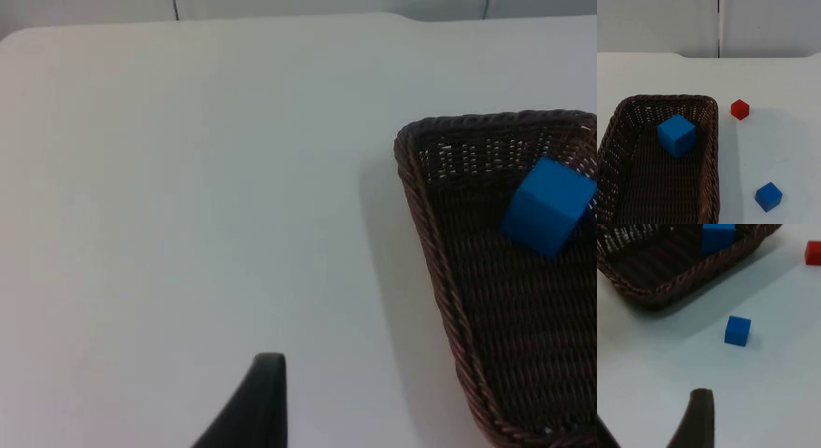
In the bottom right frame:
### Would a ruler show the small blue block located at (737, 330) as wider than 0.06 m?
no

